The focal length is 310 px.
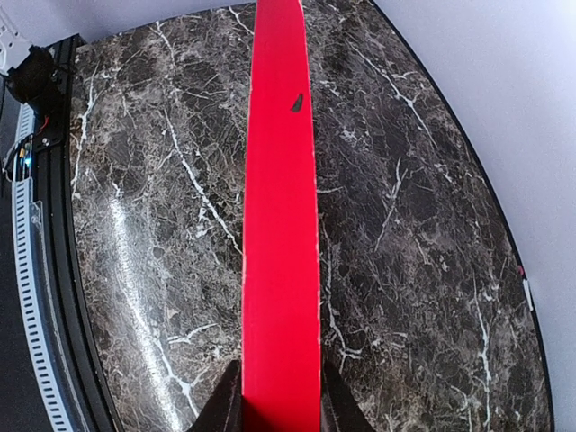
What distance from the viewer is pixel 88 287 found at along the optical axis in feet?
1.227

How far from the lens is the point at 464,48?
459 mm

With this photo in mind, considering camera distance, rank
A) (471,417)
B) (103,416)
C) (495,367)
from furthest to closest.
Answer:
(495,367)
(471,417)
(103,416)

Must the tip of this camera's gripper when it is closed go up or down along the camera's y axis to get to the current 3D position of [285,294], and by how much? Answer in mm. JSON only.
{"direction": "up", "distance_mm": 32}

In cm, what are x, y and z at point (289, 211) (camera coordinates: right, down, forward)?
(0.3, -0.2, 8.4)

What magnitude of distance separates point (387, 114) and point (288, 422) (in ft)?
1.760

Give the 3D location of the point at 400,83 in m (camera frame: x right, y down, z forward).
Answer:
(0.237, -0.263, 0.538)

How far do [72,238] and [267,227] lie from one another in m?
0.436

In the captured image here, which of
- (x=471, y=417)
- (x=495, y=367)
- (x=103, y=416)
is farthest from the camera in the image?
(x=495, y=367)

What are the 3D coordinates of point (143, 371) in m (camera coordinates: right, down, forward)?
(-0.183, 0.207, 0.351)

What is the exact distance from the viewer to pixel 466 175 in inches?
19.35

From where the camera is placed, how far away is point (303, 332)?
7.3 centimetres

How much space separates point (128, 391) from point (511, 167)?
718mm

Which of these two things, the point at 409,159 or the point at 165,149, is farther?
the point at 409,159

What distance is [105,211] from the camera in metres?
0.409

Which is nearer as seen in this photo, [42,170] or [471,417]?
[471,417]

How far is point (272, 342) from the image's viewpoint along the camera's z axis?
2.88 inches

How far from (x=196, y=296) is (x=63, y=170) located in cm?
30.9

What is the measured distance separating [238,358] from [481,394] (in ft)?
1.325

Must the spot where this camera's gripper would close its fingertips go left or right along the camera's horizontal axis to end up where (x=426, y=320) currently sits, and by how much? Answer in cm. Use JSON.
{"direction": "right", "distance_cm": 21.8}

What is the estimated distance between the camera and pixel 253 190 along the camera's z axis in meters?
0.087

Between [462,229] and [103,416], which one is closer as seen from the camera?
[103,416]

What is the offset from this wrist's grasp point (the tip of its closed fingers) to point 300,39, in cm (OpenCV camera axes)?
(0.7, -12.1, 1.2)

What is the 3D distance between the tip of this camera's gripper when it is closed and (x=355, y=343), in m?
0.338

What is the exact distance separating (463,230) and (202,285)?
1.393 ft

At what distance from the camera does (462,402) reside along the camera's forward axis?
37.2cm

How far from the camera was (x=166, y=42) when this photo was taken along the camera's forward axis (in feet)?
1.698
